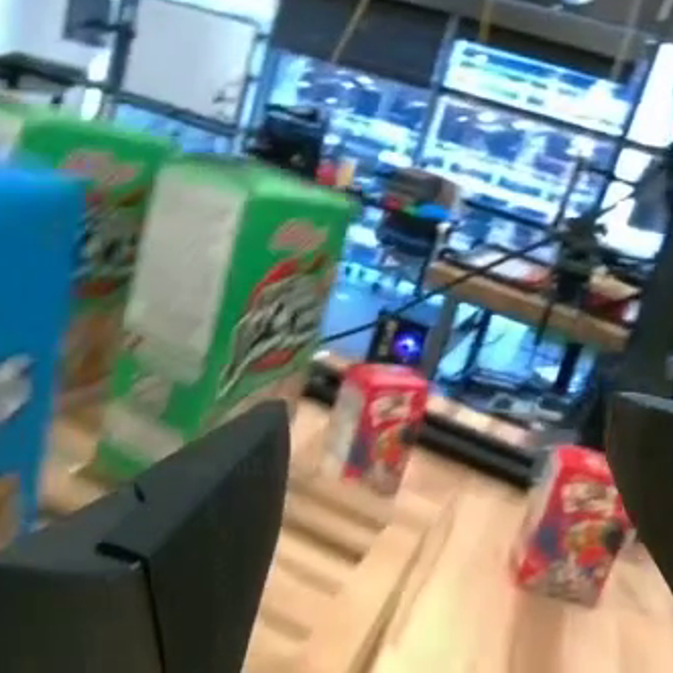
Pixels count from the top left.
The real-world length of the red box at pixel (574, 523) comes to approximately 5.2 inches.
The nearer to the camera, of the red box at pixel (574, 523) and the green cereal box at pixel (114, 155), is the green cereal box.
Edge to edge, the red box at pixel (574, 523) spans 3.3 inches.
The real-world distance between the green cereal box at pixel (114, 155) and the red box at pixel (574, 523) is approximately 18.5 inches.
